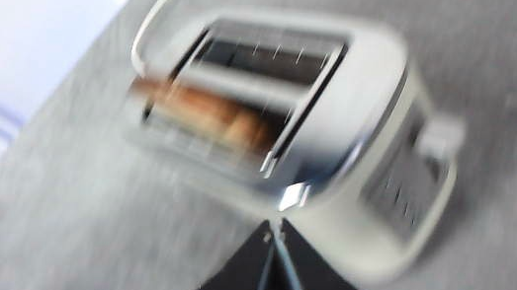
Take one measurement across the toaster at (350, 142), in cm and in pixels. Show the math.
Physical span ~ 28.5 cm
Opposite edges: (172, 37), (447, 199)
Span in pixels = sqrt((447 - 172)**2 + (199 - 37)**2) = 319 px
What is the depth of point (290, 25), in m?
0.344
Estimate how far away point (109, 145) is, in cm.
69.7
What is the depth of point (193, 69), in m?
0.380
